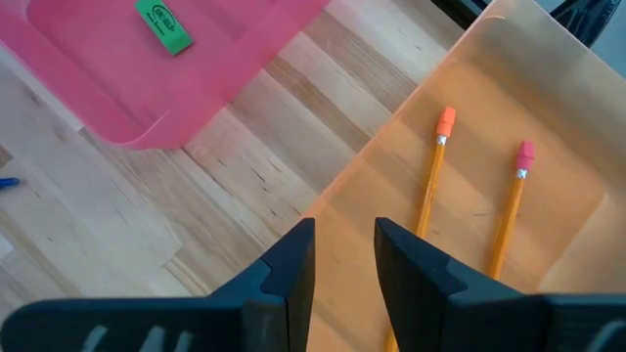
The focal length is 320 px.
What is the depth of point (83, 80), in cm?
24.2
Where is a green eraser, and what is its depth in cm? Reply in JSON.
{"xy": [181, 42], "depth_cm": 24.5}
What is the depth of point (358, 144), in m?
0.251
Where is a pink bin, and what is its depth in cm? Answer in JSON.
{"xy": [144, 94], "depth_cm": 24.6}
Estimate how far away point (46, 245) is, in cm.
23.0
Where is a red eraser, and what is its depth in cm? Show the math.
Location: (526, 150)
Endpoints: (523, 168), (527, 141)
Span in the image = sqrt((527 - 523)^2 + (168 - 141)^2) = 27 px
Real span ≈ 2.2 cm
Depth = focal length * real span / span in the image = 320 * 2.2 / 27 = 26.1 cm
